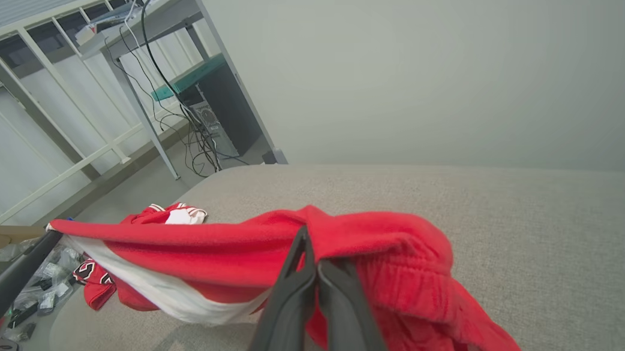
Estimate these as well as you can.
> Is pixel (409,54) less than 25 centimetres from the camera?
no
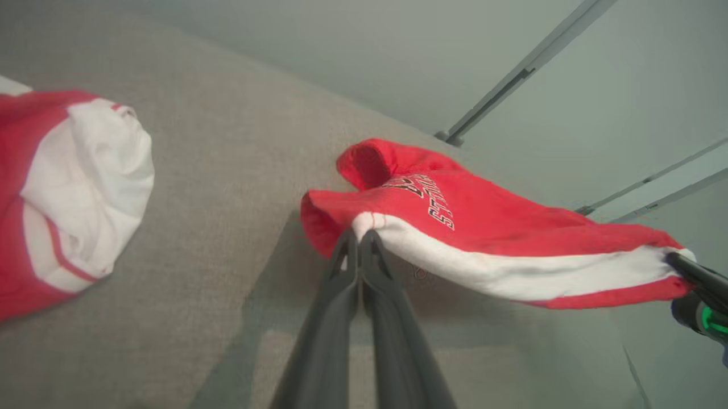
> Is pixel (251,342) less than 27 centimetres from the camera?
yes
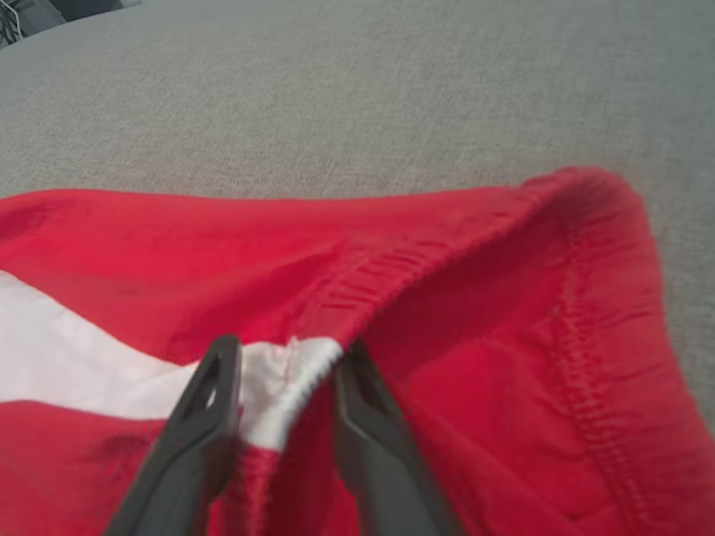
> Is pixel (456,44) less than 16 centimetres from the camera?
no
